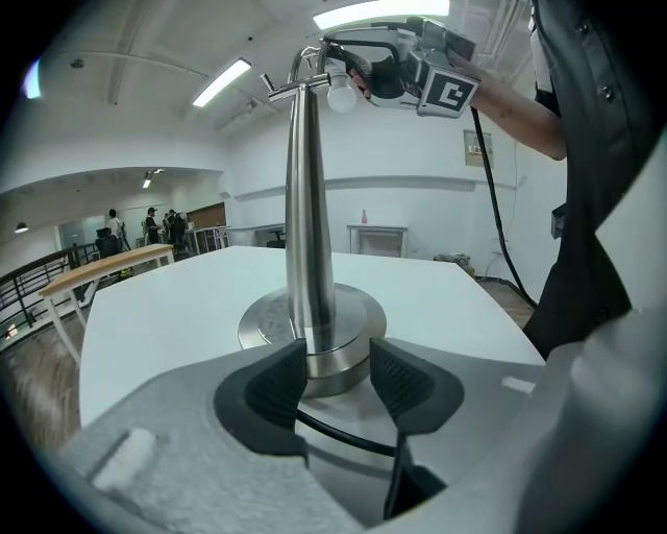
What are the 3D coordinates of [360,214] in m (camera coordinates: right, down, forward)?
(0.397, -0.776, 2.446)

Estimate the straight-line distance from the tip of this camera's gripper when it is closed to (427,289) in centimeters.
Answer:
20.2

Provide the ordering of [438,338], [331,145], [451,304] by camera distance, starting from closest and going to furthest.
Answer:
[438,338] → [451,304] → [331,145]

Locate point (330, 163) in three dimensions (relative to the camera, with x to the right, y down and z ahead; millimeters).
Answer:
(-73, -1617, 2305)

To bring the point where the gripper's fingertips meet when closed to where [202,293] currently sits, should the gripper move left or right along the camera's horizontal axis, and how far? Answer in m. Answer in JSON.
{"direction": "left", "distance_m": 0.261}

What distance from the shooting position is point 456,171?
1.675 meters

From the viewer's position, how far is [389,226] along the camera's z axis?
1.813 meters

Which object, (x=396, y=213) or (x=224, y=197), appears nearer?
(x=396, y=213)

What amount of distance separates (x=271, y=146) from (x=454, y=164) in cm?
319.4

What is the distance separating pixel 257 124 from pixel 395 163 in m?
2.980

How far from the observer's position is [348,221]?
2556 millimetres

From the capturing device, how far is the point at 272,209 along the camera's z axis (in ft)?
10.029

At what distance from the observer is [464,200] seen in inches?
70.37

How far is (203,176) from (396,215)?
5158mm

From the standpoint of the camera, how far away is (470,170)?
62.46 inches

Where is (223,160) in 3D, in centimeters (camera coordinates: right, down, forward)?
(-267.3, -245.3, 288.4)

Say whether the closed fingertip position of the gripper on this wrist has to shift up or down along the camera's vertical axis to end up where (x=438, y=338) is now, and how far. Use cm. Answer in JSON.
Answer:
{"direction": "down", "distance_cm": 2.7}

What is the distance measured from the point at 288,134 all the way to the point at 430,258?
3309 millimetres

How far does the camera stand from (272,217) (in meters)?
3.113

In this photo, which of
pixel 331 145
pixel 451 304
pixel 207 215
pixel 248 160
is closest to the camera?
pixel 451 304

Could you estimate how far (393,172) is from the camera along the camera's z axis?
6.651 feet

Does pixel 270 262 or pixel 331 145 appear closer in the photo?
pixel 270 262

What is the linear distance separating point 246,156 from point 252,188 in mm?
771

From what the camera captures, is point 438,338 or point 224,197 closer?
point 438,338

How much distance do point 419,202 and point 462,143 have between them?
1.100 meters

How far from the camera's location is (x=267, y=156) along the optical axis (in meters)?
2.661

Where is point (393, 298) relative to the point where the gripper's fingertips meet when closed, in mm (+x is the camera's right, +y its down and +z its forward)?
(79, 1, 114)
